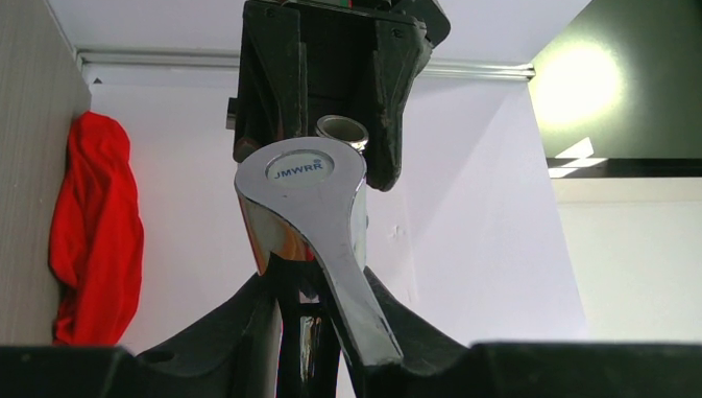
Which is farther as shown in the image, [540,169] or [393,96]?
[540,169]

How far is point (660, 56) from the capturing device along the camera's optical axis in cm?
162.6

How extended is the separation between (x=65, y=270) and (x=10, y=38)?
303 millimetres

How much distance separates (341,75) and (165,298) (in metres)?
0.632

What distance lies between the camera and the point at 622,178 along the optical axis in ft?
4.347

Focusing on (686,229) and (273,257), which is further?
(686,229)

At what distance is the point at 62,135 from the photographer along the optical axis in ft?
2.134

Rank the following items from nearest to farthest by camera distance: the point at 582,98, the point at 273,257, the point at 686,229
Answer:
the point at 273,257
the point at 686,229
the point at 582,98

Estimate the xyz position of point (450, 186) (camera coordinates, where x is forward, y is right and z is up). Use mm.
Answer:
(944, 202, 25)

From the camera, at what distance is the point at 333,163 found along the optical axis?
0.105 m

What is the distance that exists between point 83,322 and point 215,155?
14.39 inches

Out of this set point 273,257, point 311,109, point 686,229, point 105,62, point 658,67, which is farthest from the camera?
point 658,67

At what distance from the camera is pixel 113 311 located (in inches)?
24.76

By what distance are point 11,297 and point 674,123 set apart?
179.2 centimetres

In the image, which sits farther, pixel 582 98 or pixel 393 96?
pixel 582 98

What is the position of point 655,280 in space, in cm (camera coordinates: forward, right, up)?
(116.1, 75.8, -20.4)

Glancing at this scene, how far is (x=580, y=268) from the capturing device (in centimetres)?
111.6

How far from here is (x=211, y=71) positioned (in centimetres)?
89.7

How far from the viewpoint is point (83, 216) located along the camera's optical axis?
2.115 feet

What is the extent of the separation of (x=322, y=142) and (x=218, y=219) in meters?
0.722

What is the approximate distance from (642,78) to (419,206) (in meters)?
1.119

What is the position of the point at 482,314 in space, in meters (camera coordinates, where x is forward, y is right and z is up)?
(0.859, 0.246, -0.219)

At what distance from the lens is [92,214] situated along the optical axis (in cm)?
64.7
